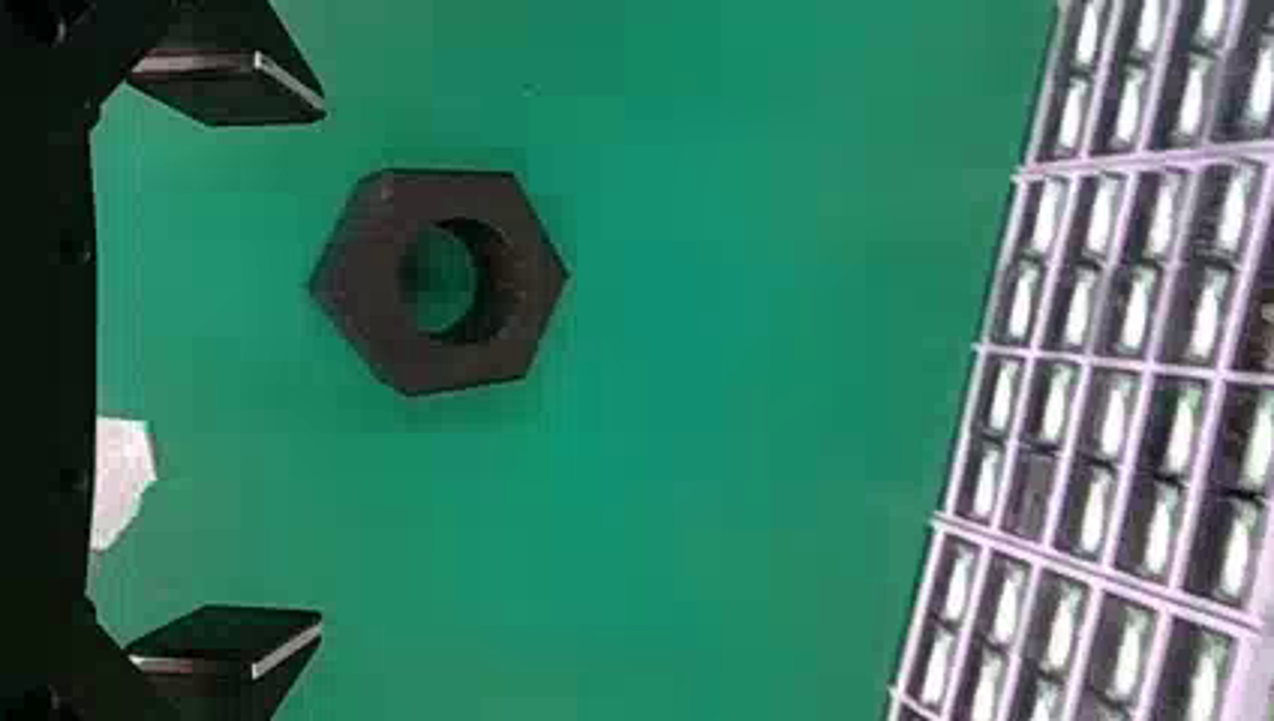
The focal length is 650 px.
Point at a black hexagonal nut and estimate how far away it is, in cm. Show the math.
Location: (470, 202)
Opposite edges: (391, 384), (493, 173)
Apparent size = sqrt((493 - 391)^2 + (384 - 173)^2) = 234 px
True size: about 9.2 cm
Distance = focal length * true size / apparent size = 650 * 9.2 / 234 = 25.6 cm
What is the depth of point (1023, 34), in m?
0.578
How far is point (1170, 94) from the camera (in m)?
0.520
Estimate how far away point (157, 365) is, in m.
0.243
